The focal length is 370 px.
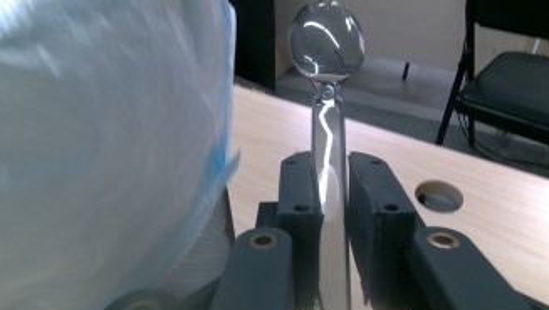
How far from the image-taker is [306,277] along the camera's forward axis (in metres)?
0.079

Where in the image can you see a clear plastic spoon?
(326,86)

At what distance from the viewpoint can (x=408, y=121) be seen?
1.621 metres

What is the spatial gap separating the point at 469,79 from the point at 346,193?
1.184 m

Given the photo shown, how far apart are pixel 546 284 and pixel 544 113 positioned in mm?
823

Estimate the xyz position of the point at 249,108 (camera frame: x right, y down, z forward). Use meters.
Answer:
(-0.039, -0.075, 0.591)

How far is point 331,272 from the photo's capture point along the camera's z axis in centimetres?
8.4

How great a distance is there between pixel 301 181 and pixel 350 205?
0.015 meters

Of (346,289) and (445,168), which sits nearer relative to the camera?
(346,289)

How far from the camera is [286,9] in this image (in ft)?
6.193

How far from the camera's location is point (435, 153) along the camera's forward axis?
0.452 m

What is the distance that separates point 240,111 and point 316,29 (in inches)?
18.33

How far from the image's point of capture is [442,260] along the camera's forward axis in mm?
62

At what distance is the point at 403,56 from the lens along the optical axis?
164.7 centimetres

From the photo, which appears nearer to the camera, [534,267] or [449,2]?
[534,267]

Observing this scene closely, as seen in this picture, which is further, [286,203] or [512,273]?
[512,273]

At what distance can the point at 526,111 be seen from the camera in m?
0.943

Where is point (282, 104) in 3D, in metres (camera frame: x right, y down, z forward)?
(0.015, -0.081, 0.589)
